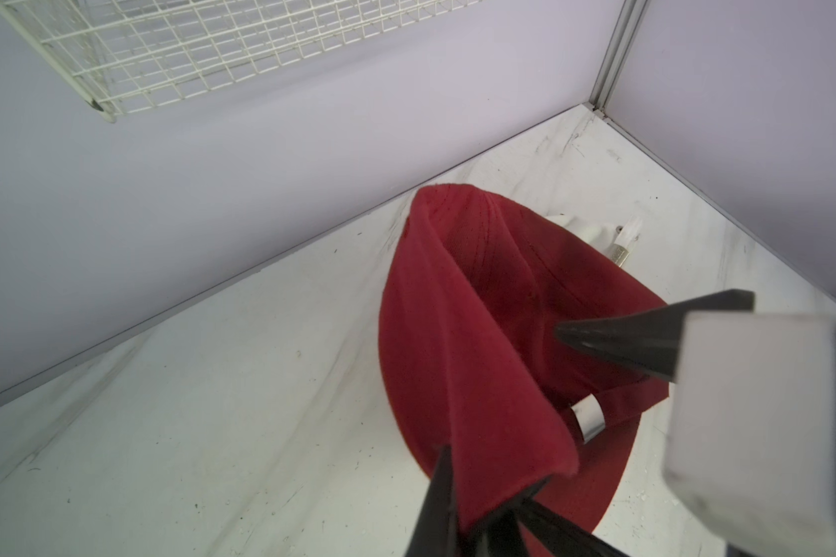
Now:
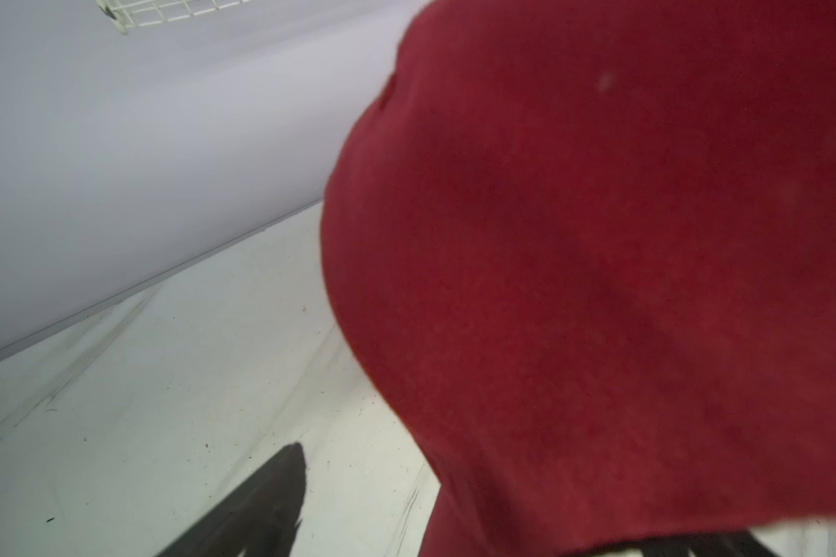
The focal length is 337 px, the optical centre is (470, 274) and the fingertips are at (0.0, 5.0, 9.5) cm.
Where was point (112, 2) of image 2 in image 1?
[99, 94]
